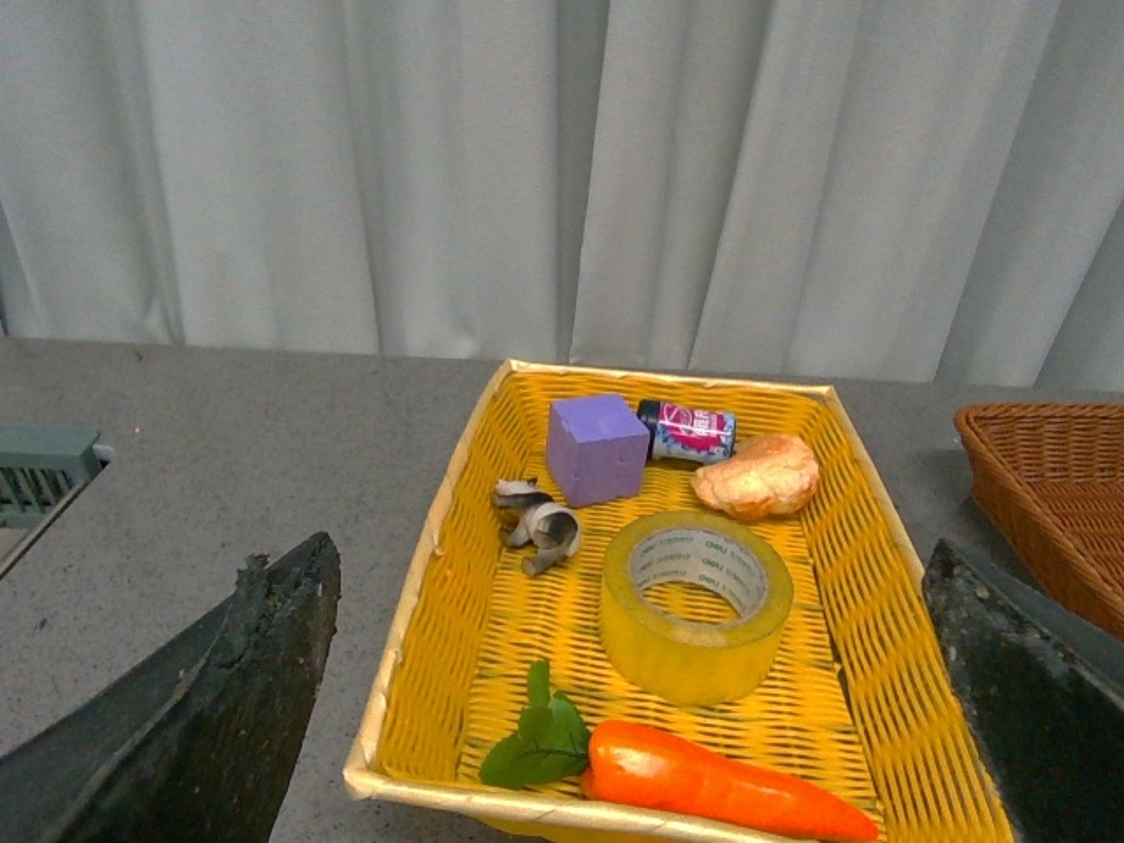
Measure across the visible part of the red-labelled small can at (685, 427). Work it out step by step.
Physical size ≈ 3.9 cm
Opposite edges: (684, 458), (687, 408)
Apparent size = √((687 − 684)² + (458 − 408)²) = 50 px
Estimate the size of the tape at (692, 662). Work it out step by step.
Physical size ≈ 11.7 cm
Opposite edges: (696, 513), (696, 705)
Apparent size = 705 − 513 = 192 px
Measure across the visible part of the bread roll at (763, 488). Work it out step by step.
Physical size ≈ 5.1 cm
Opposite edges: (741, 450), (777, 513)
Apparent size = √((777 − 741)² + (513 − 450)²) = 73 px
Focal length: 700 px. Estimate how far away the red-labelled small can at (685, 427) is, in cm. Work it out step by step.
Depth = focal length × physical size ÷ apparent size = 700 × 3.9 ÷ 50 = 54.6 cm
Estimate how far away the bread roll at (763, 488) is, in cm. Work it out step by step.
Depth = focal length × physical size ÷ apparent size = 700 × 5.1 ÷ 73 = 48.9 cm
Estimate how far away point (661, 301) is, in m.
0.702
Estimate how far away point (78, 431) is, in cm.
58.8
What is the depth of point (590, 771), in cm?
33.2
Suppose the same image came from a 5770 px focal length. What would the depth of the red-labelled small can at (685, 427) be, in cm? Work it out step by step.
Depth = focal length × physical size ÷ apparent size = 5770 × 3.9 ÷ 50 = 450.1 cm
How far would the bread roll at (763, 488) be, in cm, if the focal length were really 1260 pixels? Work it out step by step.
Depth = focal length × physical size ÷ apparent size = 1260 × 5.1 ÷ 73 = 88.0 cm
